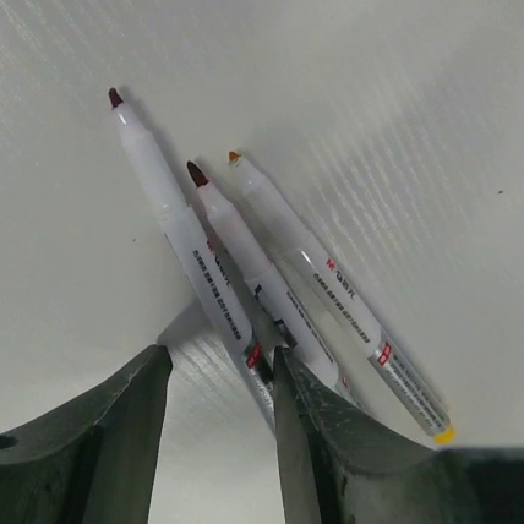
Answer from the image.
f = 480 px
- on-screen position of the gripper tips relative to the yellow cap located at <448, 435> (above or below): above
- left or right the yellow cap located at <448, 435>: right
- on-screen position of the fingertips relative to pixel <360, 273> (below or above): below
